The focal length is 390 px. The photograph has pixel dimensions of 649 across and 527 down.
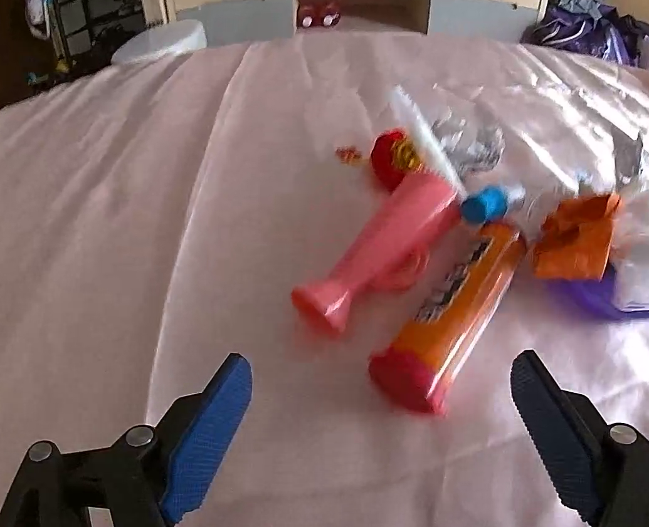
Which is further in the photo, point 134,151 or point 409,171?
point 134,151

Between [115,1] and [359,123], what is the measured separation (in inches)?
71.91

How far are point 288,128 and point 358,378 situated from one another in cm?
19.4

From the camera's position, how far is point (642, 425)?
120mm

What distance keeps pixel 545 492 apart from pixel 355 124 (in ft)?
0.853

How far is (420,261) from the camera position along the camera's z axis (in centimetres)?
16.8

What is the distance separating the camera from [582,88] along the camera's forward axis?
0.330 meters

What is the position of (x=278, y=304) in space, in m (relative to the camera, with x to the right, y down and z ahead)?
(-0.021, 0.019, 0.179)

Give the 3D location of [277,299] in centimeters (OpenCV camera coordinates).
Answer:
(-2.2, 1.7, 18.0)

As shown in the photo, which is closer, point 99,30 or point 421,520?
point 421,520

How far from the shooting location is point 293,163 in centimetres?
24.5

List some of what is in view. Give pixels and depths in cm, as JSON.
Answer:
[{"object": "pink tube", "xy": [378, 253], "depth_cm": 16.5}, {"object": "orange wrapper", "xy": [579, 234], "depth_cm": 13.5}, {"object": "orange tube", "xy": [459, 303], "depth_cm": 14.1}]

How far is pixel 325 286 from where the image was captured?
15.6cm

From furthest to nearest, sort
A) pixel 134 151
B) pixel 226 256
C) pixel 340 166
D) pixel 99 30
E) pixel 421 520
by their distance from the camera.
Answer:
pixel 99 30 > pixel 134 151 > pixel 340 166 > pixel 226 256 > pixel 421 520

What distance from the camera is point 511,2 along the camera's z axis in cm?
111.0

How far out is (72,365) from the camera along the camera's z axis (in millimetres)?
160

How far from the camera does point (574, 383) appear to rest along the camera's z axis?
0.460ft

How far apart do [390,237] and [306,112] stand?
0.550 feet
